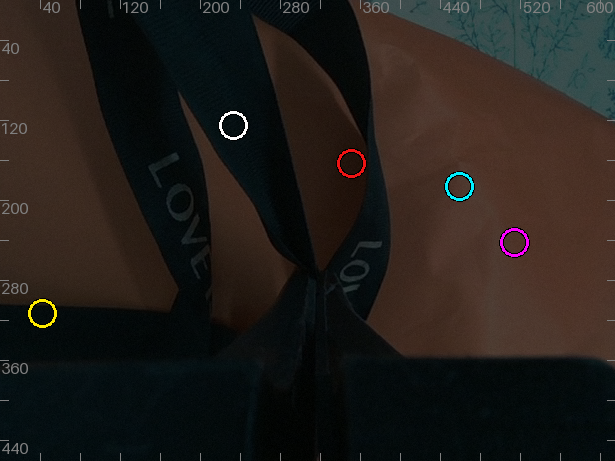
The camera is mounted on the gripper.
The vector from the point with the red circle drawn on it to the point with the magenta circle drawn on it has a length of 0.07 meters.
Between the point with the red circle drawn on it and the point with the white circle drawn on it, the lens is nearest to the point with the white circle drawn on it.
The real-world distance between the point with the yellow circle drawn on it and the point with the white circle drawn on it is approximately 0.11 meters.
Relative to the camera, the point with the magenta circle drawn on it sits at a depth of 0.19 meters.
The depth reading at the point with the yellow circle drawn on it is 0.17 meters.
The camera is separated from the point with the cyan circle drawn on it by 0.17 meters.
